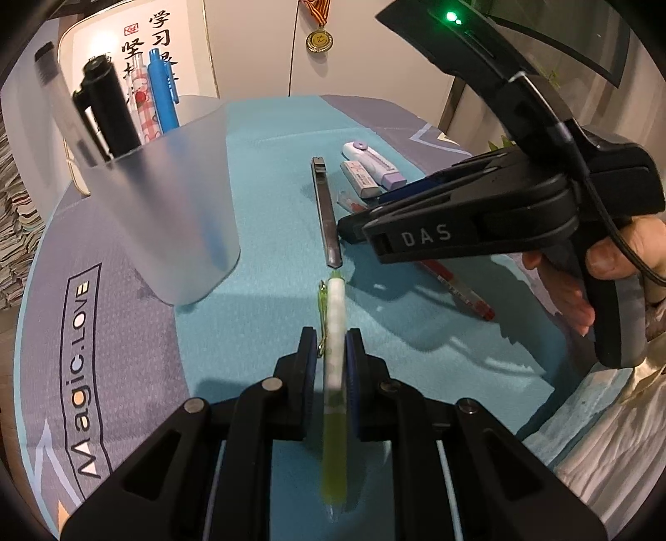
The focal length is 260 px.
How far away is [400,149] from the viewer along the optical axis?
279 millimetres

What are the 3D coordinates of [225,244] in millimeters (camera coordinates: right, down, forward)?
(-59, -15, 129)

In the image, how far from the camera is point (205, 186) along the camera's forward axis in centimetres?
9.4

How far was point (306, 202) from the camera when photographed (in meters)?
0.192

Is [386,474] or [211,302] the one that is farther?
[211,302]

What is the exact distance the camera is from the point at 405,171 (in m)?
0.246

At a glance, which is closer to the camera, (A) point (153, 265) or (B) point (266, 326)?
(A) point (153, 265)

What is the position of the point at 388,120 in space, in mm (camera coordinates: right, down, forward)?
(85, -236, 343)

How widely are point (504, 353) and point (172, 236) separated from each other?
0.196 meters

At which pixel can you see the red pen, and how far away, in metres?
(458, 291), 0.154 metres

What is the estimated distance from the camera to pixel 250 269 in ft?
0.488

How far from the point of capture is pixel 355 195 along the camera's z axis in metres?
0.205

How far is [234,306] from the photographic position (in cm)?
13.2

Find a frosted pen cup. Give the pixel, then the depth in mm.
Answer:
(166, 207), 81 mm

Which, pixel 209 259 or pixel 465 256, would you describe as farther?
pixel 209 259

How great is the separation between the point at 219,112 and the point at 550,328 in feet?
0.846

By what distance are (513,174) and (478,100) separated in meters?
0.900

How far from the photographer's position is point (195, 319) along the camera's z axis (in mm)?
123

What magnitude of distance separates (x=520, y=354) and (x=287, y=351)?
15.1cm
